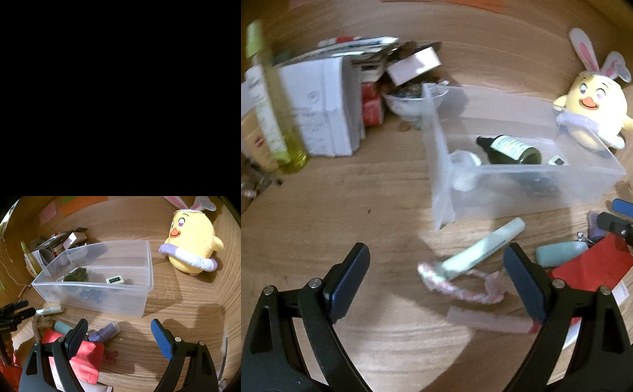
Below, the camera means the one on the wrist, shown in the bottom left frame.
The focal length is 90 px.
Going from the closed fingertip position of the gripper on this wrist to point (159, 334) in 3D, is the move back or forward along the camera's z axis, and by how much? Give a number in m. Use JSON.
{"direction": "back", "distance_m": 0.044}

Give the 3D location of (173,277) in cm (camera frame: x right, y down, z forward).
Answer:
(13.4, -4.5, 19.9)

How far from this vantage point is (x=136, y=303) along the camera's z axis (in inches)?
4.72

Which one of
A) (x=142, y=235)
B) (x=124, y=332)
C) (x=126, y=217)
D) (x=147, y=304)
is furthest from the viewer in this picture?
(x=142, y=235)

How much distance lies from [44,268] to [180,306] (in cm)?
33.2

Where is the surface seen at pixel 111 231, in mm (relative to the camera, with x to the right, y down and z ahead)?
(-28, -237, 282)

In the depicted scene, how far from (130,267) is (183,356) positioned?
9.24 inches

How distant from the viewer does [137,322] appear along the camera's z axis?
0.15m

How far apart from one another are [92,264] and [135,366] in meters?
0.28

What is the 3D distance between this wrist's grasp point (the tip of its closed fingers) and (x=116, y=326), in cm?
1.0

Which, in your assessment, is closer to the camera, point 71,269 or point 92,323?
point 92,323

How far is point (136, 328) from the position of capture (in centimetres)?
13.9

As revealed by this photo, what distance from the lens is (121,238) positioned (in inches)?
11.68

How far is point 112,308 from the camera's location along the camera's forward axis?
14.8 cm

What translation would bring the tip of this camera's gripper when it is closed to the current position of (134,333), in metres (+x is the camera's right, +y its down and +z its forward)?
(0.023, 0.021, 0.005)

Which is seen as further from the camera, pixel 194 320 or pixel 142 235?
pixel 142 235

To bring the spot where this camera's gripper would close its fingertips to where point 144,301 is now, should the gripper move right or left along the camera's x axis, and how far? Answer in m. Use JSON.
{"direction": "right", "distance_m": 0.030}

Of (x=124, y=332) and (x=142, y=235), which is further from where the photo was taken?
(x=142, y=235)

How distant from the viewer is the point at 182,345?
0.06 metres

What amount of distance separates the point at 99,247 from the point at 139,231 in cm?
15.8

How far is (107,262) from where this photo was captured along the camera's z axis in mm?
259

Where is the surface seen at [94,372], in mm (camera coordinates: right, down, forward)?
(-26, 83, 73)

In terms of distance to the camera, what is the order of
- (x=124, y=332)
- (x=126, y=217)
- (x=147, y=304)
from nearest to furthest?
1. (x=124, y=332)
2. (x=147, y=304)
3. (x=126, y=217)

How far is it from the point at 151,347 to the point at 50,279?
28.5 cm

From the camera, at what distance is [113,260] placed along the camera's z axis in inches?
9.78

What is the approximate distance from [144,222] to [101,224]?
0.502 ft

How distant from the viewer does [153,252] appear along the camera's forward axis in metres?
0.29
